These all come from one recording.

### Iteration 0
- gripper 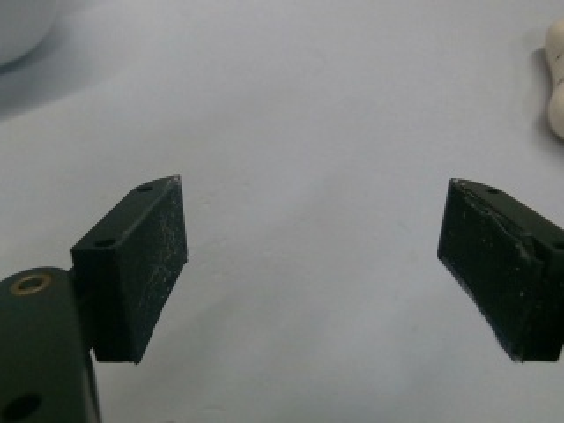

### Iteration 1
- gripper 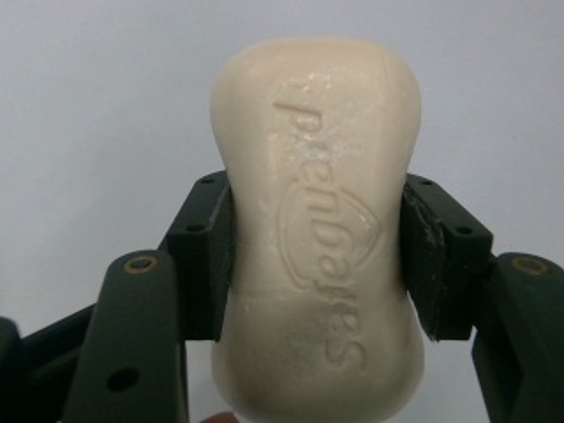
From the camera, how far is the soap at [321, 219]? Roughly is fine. ~8 cm
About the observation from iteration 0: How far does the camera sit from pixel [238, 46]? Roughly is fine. ~21 cm
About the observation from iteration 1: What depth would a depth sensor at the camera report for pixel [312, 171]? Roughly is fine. ~8 cm
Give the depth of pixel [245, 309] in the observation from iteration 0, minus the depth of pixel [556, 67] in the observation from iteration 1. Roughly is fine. -3 cm
